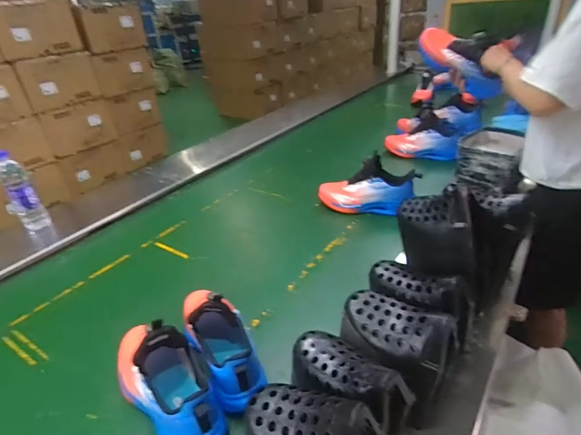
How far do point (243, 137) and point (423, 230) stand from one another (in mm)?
1503

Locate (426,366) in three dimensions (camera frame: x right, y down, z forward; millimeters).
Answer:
(173, 188, 461)

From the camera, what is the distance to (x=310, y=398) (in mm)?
382

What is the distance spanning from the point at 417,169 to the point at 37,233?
129.1 cm

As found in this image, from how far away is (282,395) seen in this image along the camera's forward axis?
400 mm

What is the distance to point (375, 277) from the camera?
1.947 ft

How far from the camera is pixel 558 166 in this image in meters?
0.92

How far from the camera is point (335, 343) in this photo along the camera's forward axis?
1.530ft

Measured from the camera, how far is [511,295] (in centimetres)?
75.4

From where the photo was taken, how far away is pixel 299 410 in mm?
376

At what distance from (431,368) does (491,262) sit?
0.26 metres

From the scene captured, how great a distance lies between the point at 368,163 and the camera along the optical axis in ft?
3.50

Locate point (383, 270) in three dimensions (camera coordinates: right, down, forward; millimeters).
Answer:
(149, 85, 589)

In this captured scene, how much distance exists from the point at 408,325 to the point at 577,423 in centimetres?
48.8

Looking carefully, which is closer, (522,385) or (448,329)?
(448,329)

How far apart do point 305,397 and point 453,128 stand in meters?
1.30

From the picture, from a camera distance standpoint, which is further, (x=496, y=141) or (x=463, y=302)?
(x=496, y=141)

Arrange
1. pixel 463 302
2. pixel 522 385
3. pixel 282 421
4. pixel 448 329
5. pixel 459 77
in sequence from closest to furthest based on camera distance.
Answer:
1. pixel 282 421
2. pixel 448 329
3. pixel 463 302
4. pixel 522 385
5. pixel 459 77

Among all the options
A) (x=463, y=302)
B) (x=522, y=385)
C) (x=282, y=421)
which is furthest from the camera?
(x=522, y=385)

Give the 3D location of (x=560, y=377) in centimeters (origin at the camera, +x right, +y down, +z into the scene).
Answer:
(66.4, 39.4, 88.9)

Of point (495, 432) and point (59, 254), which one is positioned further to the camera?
point (59, 254)

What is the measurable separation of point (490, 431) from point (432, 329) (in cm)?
28.7

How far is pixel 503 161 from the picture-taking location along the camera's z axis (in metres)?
1.06
